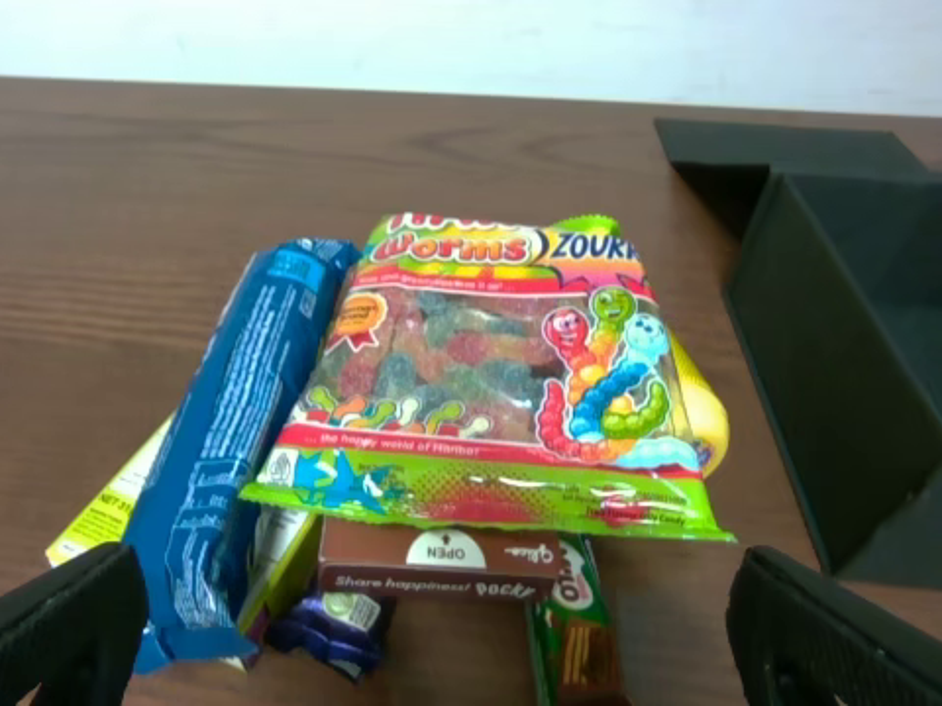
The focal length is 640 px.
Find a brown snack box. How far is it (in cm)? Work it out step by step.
Position in the image: (381, 559)
Edges: (321, 554), (560, 569)
Apparent span = √((560 - 321)² + (569 - 554)²) = 239 px
Actual span ≈ 7.3 cm
Depth = focal length · actual span / apparent span = 640 · 7.3 / 239 = 19.5 cm
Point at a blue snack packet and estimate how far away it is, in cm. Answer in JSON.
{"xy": [189, 530], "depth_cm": 18.2}
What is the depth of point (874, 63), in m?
0.568
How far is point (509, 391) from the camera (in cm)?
21.4
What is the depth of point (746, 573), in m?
0.091
